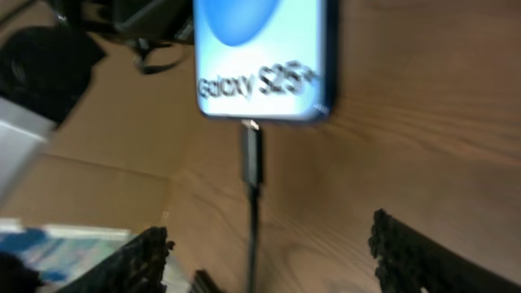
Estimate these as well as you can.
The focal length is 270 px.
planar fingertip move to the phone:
0.3 centimeters right, then 6.6 centimeters up
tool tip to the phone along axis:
1.5 centimeters
